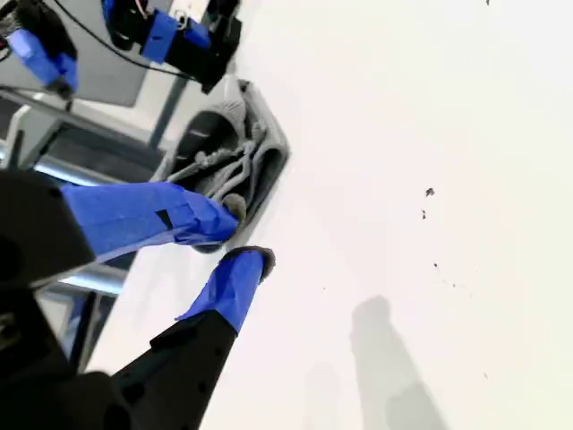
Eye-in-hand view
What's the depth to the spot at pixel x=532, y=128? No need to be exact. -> Approximately 0.12 m.
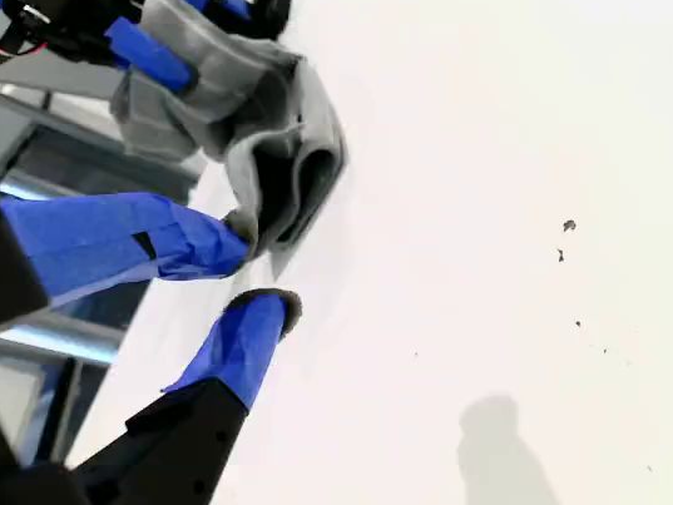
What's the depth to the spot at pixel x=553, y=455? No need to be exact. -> Approximately 0.14 m.
